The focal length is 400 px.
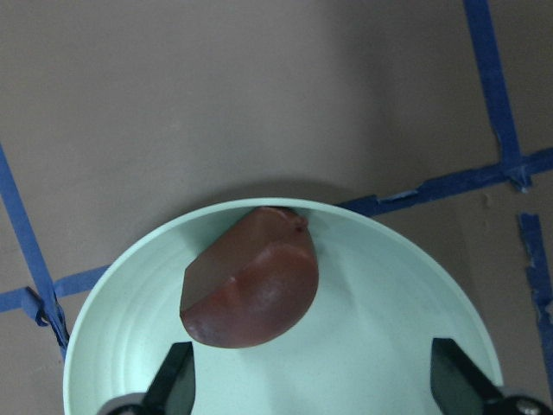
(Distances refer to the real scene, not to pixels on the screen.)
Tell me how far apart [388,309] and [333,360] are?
38mm

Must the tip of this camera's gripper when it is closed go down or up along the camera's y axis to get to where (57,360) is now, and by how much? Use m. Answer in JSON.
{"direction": "down", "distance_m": 0.024}

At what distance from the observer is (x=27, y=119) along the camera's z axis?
196mm

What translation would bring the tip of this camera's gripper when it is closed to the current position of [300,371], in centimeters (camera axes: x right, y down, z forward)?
(-0.2, 2.3, 3.9)

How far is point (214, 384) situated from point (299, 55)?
0.17m

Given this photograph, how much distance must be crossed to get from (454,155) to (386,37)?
6.1 cm

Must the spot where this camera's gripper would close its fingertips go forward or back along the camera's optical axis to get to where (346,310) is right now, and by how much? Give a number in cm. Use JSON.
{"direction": "forward", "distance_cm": 3.2}

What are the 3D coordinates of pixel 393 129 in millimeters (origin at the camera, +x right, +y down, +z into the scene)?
(52, -36, 183)

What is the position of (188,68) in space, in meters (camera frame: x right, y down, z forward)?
(-0.042, -0.065, 0.186)

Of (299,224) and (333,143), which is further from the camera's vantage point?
(333,143)

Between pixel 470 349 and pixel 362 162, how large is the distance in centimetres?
9.4

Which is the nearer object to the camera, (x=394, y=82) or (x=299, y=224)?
(x=299, y=224)

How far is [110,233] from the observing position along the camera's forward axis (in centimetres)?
20.1

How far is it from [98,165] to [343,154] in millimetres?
119

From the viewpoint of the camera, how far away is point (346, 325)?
193 millimetres

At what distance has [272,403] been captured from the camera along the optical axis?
20.3 centimetres

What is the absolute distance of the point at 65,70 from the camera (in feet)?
0.63

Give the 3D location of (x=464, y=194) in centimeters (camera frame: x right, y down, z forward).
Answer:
(8.5, -0.7, 18.4)

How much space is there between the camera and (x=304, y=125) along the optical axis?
186 mm

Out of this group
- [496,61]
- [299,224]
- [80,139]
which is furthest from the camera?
[80,139]

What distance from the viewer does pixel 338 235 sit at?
17.8 cm

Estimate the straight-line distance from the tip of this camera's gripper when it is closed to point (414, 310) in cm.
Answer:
5.5

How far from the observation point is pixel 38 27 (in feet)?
0.62

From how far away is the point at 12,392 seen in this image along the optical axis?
0.718 ft

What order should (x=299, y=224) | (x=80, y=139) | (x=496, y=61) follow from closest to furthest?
(x=299, y=224)
(x=496, y=61)
(x=80, y=139)

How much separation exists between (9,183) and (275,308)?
152mm

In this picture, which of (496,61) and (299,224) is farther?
(496,61)
